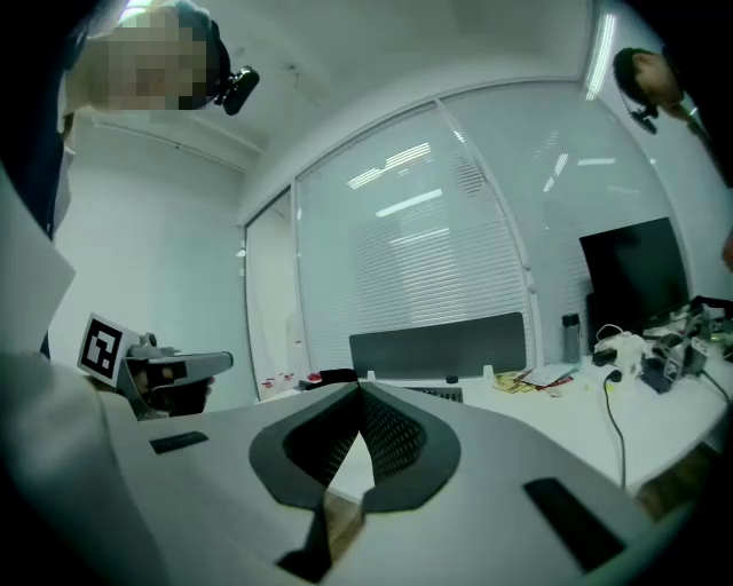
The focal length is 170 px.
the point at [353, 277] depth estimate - 92.9 centimeters
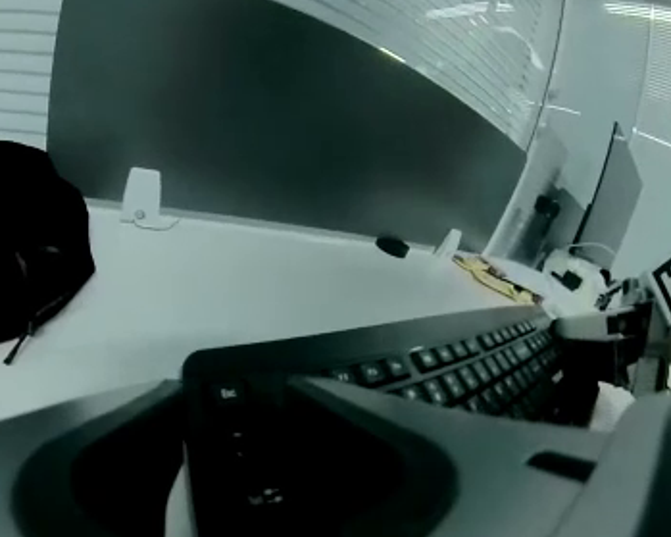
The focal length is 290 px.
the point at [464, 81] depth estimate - 44.7 centimeters
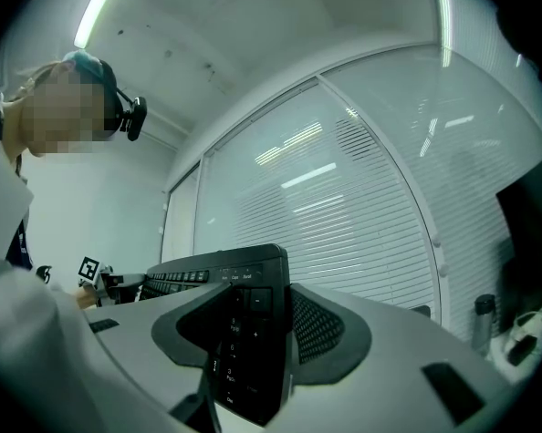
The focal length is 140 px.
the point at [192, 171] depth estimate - 135.9 centimeters
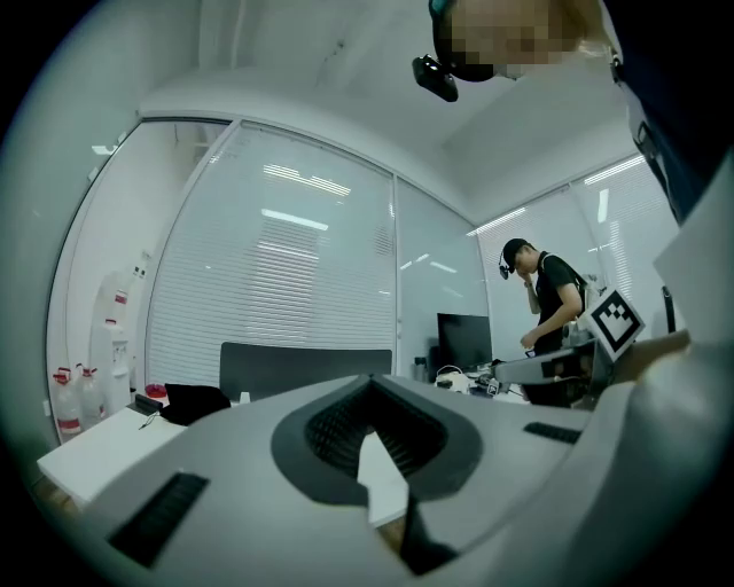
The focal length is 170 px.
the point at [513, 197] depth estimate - 129.2 centimeters
